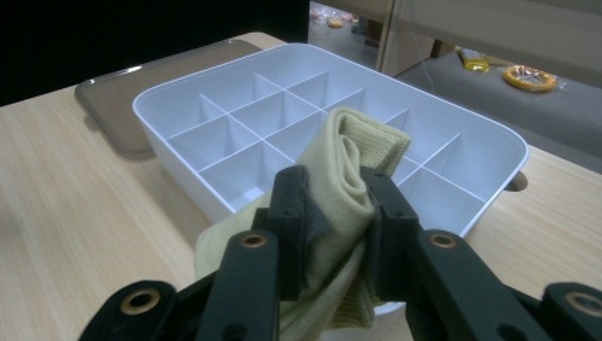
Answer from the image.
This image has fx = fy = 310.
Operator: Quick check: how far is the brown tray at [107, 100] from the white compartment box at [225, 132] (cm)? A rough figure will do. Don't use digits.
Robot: twenty-three centimetres
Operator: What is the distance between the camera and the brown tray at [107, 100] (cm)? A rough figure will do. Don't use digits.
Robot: forty-four centimetres
